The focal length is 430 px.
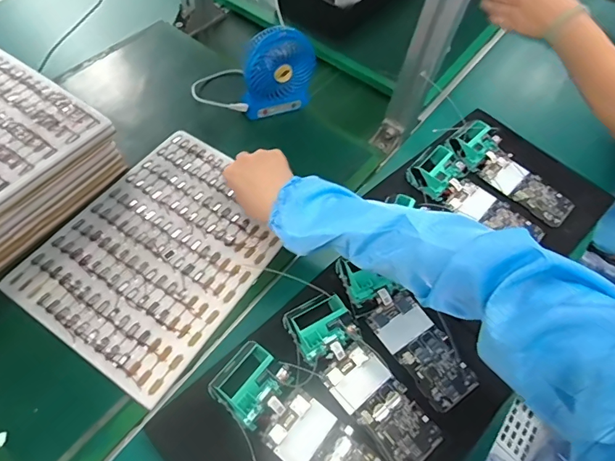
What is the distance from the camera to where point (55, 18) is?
100.7cm

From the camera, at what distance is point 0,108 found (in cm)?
49.3

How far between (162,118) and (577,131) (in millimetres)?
728

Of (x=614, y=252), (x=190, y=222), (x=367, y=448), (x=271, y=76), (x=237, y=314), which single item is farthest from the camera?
(x=614, y=252)

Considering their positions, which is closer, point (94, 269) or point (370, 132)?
point (94, 269)

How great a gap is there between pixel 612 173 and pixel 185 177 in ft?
2.272

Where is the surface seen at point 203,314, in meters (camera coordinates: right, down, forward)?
(-0.119, 0.096, 0.485)

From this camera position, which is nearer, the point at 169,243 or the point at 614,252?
the point at 169,243

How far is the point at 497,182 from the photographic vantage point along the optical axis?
0.646 meters

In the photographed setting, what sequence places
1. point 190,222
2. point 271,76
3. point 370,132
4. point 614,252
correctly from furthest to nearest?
point 614,252
point 370,132
point 271,76
point 190,222

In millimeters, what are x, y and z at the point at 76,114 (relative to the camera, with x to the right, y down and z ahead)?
(-280, -140, 505)

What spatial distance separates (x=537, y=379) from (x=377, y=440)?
190 mm

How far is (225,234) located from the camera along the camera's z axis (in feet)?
1.792

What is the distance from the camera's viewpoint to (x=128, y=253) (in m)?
0.516

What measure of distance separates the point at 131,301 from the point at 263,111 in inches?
14.14

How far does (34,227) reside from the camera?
19.65 inches

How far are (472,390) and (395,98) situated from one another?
413 millimetres

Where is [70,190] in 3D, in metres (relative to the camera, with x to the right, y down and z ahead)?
(-0.299, -0.051, 0.523)

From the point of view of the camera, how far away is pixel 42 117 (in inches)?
19.48

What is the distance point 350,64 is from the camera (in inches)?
29.84

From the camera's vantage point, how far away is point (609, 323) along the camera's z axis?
29.4 cm

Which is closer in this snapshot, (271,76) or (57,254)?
(57,254)

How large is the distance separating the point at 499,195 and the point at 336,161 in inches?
10.52
